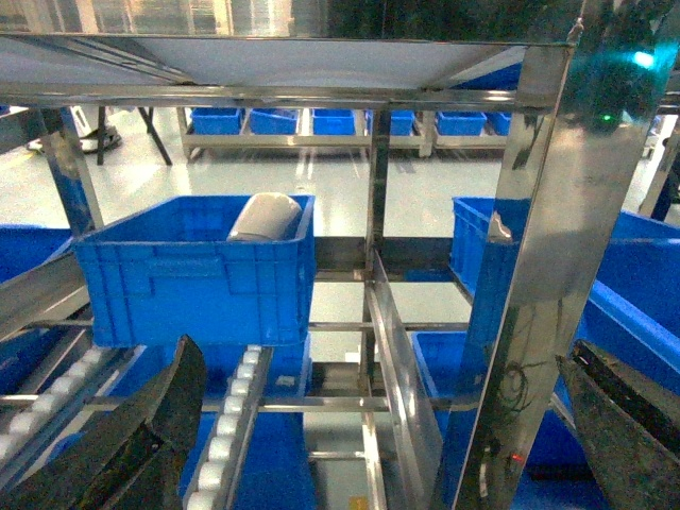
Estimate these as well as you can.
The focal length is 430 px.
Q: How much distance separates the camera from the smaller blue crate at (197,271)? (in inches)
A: 23.2 in
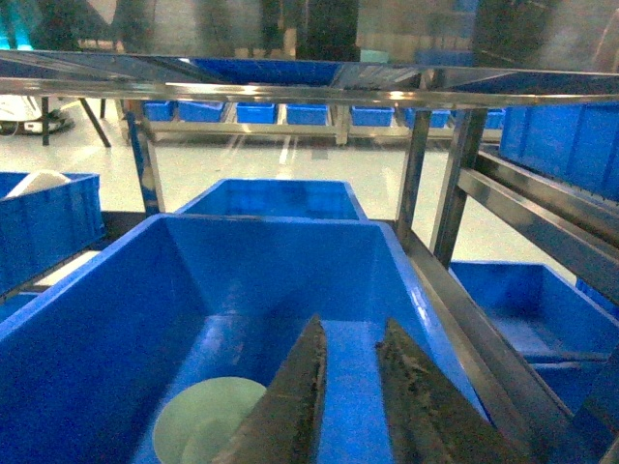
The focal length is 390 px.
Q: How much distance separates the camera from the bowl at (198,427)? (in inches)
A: 16.4 in
